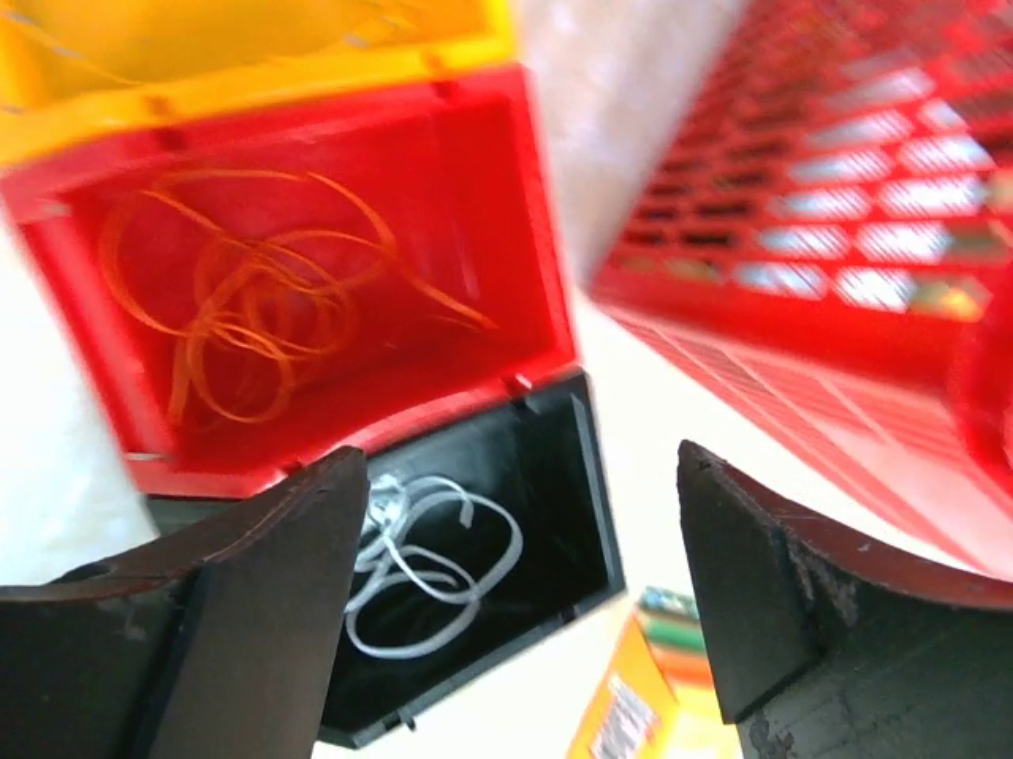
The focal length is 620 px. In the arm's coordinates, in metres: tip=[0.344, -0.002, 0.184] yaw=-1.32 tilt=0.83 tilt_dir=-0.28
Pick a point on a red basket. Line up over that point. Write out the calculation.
Red basket: pixel (459, 323)
Spot straight below the gripper: (368, 375)
Error right in the image ≈ 0.052 m
Error up in the image ≈ 0.019 m
Image right, in the arm's axes = (cos(yaw), sin(yaw)) = (cos(-1.32), sin(-1.32)) = (0.248, -0.969)
Image up, in the arm's axes = (-sin(yaw), cos(yaw)) = (0.969, 0.248)
Move = error right * image right + error up * image up = 0.052 * (0.248, -0.969) + 0.019 * (0.969, 0.248) = (0.031, -0.046) m
Goal = tip + move = (0.344, -0.002) + (0.031, -0.046) = (0.375, -0.048) m
Length of the move = sqrt(0.031^2 + (-0.046)^2) = 0.055 m
Already lined up (within 0.02 m)? 0.055 >= 0.02, so no
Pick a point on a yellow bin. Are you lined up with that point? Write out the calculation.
Yellow bin: pixel (92, 70)
Spot straight below the gripper: (368, 375)
Error right in the image ≈ -0.092 m
Error up in the image ≈ 0.120 m
Image right, in the arm's axes = (cos(yaw), sin(yaw)) = (cos(-1.32), sin(-1.32)) = (0.248, -0.969)
Image up, in the arm's axes = (-sin(yaw), cos(yaw)) = (0.969, 0.248)
Move = error right * image right + error up * image up = -0.092 * (0.248, -0.969) + 0.120 * (0.969, 0.248) = (0.093, 0.119) m
Goal = tip + move = (0.344, -0.002) + (0.093, 0.119) = (0.437, 0.117) m
Length of the move = sqrt(0.093^2 + 0.119^2) = 0.151 m
Lined up (within 0.02 m)? 0.151 >= 0.02, so no
